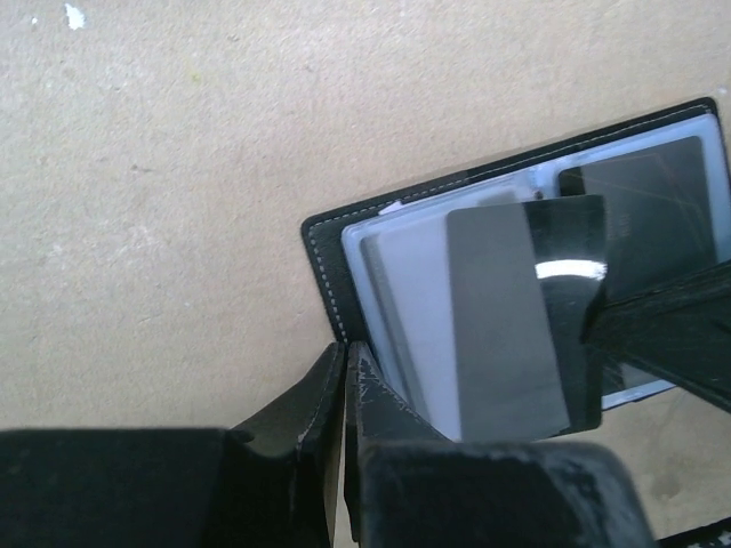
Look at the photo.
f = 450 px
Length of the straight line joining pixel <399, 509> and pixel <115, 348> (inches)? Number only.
5.5

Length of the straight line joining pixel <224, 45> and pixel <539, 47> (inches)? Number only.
4.2

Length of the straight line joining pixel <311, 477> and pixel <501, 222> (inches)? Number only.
4.3

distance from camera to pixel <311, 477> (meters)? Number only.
0.064

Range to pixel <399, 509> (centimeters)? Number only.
3.1

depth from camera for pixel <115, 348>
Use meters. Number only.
0.142

